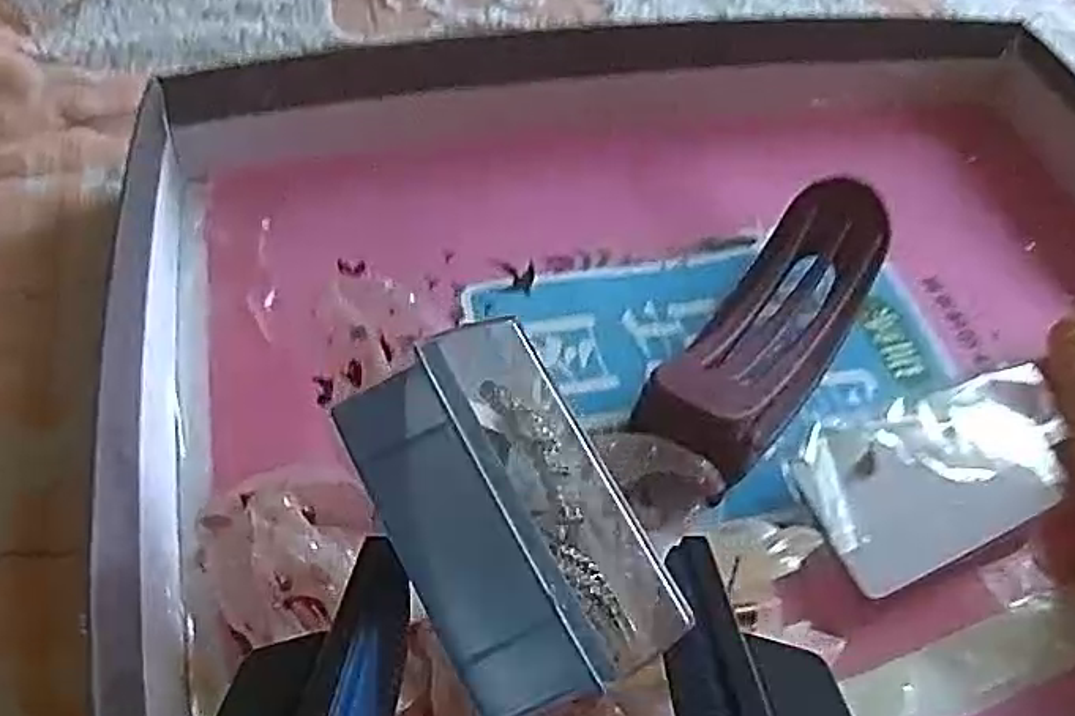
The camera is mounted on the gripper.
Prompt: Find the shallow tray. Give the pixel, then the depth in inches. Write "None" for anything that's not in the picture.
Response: <130, 343>, 8.1 inches

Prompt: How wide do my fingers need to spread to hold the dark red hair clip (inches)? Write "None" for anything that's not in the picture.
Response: The span of the dark red hair clip from edge to edge is 1.3 inches.

